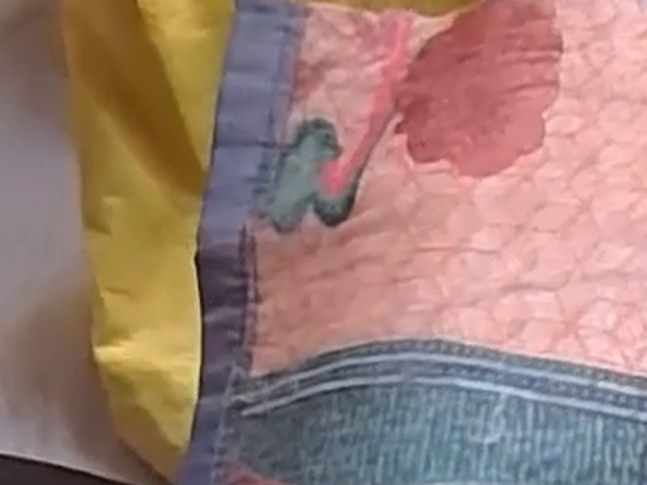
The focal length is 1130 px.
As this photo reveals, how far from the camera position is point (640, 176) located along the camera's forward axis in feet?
1.182

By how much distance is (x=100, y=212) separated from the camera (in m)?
0.753

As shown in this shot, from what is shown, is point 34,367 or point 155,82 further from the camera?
point 34,367

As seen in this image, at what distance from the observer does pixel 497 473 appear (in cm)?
31.6

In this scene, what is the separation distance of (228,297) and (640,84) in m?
0.160

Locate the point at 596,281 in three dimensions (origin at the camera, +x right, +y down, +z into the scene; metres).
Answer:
(0.083, 0.012, 0.341)

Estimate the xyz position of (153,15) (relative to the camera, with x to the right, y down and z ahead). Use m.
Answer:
(-0.101, -0.134, 0.688)

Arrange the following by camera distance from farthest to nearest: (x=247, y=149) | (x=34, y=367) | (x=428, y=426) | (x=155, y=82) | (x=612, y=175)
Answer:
(x=34, y=367)
(x=155, y=82)
(x=247, y=149)
(x=612, y=175)
(x=428, y=426)

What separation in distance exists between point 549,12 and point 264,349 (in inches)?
6.10

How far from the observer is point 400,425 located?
323 millimetres

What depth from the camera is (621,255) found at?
34.5cm

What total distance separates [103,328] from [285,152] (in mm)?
401

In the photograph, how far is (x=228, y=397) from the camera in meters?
0.382

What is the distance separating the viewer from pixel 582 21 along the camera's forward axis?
0.396 m

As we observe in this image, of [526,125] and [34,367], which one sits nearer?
[526,125]

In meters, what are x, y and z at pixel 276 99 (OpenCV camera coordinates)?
(-0.017, -0.052, 0.414)

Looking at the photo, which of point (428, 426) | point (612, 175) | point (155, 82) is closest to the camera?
point (428, 426)

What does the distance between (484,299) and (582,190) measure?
0.167ft

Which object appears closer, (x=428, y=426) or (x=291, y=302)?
(x=428, y=426)

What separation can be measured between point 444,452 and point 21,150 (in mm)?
709

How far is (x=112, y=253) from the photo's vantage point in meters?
0.762

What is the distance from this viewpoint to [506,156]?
1.200ft
